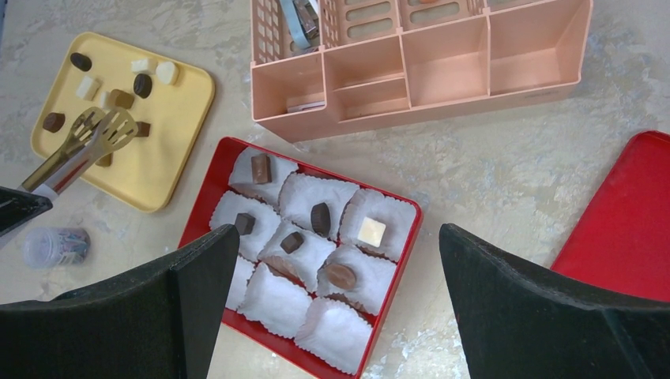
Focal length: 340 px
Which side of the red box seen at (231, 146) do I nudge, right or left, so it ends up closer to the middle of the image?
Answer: Left.
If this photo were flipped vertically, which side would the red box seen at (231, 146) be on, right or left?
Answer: Left.
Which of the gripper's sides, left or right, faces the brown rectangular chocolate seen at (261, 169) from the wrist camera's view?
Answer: Left.
